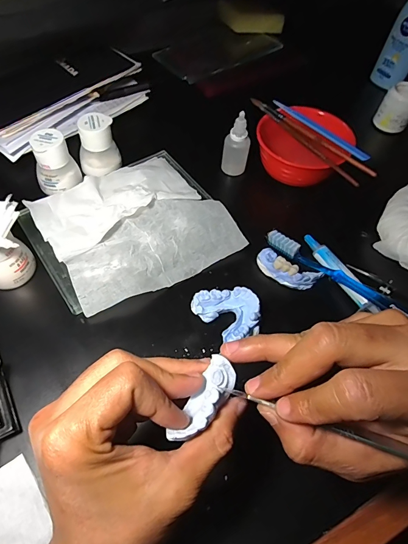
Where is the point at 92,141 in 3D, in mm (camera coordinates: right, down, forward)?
(-128, -148, 396)

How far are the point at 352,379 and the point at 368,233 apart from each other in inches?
11.42

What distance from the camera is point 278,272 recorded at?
35.7 cm

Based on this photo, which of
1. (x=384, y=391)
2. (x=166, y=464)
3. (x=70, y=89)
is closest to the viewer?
(x=384, y=391)

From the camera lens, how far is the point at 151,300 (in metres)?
0.344

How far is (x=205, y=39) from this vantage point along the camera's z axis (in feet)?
2.104

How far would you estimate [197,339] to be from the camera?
1.060 ft

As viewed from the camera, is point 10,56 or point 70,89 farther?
point 70,89

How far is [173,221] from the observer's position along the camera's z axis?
379mm

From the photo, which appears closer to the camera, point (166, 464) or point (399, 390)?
point (399, 390)

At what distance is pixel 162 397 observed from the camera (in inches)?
6.96

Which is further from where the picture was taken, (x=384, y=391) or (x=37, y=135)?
(x=37, y=135)

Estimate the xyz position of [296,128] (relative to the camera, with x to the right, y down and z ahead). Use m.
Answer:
(0.105, -0.165, 0.419)

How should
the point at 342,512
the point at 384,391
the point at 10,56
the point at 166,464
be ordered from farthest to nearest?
the point at 10,56, the point at 342,512, the point at 166,464, the point at 384,391

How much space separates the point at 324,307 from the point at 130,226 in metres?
0.218

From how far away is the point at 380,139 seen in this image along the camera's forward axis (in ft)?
1.713

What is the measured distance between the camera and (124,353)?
0.189 meters

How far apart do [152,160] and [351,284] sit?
0.265 m

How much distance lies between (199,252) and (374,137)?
1.121ft

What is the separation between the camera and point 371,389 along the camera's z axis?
0.152m

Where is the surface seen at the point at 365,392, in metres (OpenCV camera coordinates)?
(0.068, 0.052, 0.151)

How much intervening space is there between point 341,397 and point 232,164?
13.56 inches

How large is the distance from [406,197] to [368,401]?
0.320m
